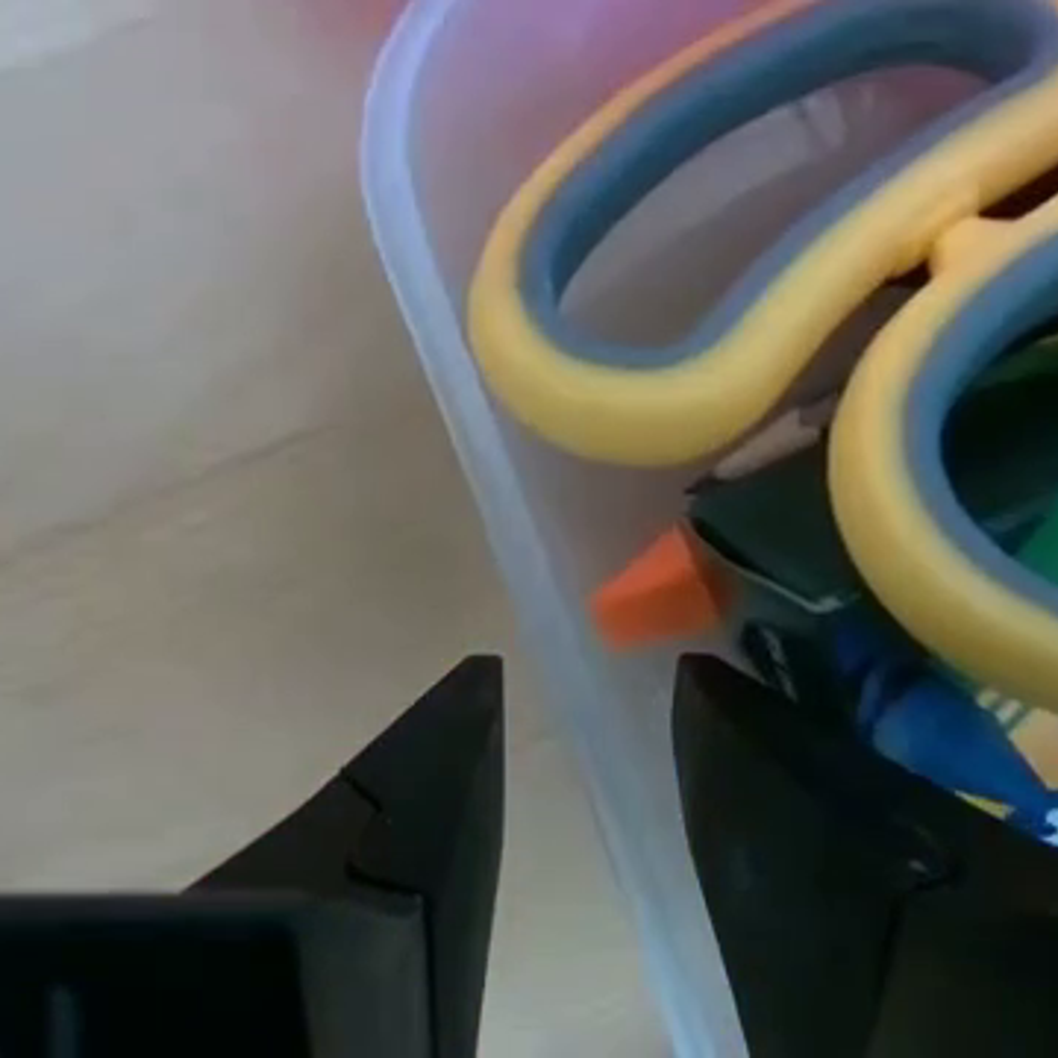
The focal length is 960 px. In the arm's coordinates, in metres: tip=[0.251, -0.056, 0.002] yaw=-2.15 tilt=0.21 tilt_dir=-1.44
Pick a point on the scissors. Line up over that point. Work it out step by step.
Scissors: at (956, 327)
Where the gripper would land: (560, 671)
Error right in the image ≈ 0.021 m
Error up in the image ≈ 0.043 m
Image right, in the arm's axes = (cos(yaw), sin(yaw)) = (cos(-2.15), sin(-2.15)) = (-0.547, -0.837)
Image up, in the arm's axes = (-sin(yaw), cos(yaw)) = (0.837, -0.547)
Move = error right × image right + error up × image up = 0.021 × (-0.547, -0.837) + 0.043 × (0.837, -0.547) = (0.025, -0.041) m
New position = tip + move = (0.251, -0.056) + (0.025, -0.041) = (0.276, -0.097) m
Distance to move = √(0.025² + (-0.041)²) = 0.048 m
Already lined up (within 0.02 m)? 0.048 ≥ 0.02, so no
